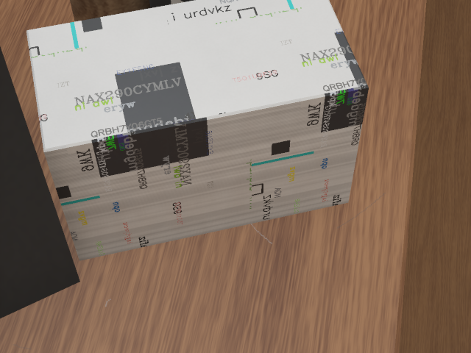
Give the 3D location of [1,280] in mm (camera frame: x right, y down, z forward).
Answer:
(-93, 42, 334)

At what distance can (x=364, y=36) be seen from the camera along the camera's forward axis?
0.45 meters

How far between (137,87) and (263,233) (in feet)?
0.32

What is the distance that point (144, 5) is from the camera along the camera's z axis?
1.391 feet

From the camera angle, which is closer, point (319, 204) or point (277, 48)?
point (277, 48)

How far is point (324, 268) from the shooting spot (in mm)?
366

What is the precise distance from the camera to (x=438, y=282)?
123.9 cm

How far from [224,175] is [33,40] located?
9.4 centimetres

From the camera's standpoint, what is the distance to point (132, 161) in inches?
12.64

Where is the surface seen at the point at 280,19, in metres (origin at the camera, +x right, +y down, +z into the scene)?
(0.018, -0.064, 0.341)

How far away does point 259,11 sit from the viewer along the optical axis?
0.34 meters

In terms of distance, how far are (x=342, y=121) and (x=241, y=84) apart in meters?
0.04

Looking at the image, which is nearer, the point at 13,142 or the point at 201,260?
the point at 13,142

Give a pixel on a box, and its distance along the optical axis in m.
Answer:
(196,118), 0.311 m

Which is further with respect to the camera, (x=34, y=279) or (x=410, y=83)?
(x=410, y=83)

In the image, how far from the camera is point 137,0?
0.42m

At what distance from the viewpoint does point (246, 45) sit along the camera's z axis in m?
0.33

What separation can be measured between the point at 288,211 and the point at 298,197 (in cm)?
1.1
